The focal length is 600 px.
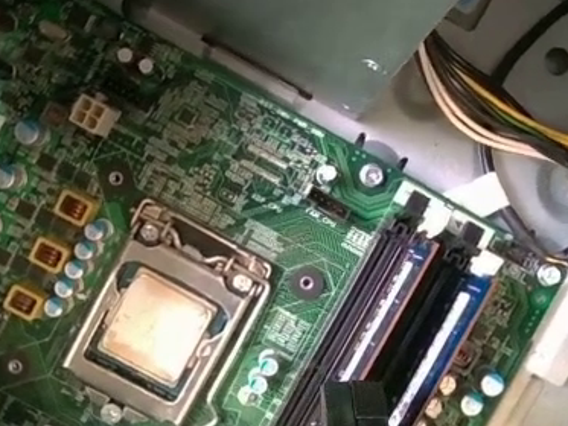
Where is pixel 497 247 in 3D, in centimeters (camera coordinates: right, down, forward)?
(7.5, 1.2, 21.0)

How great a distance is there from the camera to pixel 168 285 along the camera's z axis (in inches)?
8.06

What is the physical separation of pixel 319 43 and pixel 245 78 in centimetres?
6.5

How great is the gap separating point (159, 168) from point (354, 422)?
0.371ft

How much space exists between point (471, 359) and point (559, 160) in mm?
77

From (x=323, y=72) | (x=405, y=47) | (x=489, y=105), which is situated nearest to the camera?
(x=405, y=47)

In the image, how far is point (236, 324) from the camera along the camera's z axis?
205mm

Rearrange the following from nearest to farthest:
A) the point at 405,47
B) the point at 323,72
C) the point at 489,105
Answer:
the point at 405,47, the point at 323,72, the point at 489,105

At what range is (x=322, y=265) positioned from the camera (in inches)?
8.23

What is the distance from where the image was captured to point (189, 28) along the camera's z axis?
212 millimetres

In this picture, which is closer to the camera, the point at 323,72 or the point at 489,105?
the point at 323,72

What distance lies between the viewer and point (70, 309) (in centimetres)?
20.7

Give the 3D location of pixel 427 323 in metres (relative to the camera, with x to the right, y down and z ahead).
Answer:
(0.046, 0.035, 0.190)

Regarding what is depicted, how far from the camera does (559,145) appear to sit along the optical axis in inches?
8.25

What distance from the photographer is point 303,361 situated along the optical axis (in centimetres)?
20.9

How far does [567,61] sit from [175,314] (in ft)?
0.55

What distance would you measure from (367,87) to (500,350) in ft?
0.36

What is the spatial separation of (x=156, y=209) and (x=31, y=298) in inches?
2.05

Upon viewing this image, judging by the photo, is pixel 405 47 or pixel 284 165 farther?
pixel 284 165

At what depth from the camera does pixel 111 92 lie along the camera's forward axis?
0.20m

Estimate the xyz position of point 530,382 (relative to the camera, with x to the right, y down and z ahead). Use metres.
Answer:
(0.095, 0.066, 0.226)

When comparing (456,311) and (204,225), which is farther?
(204,225)

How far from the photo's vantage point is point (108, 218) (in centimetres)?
20.8
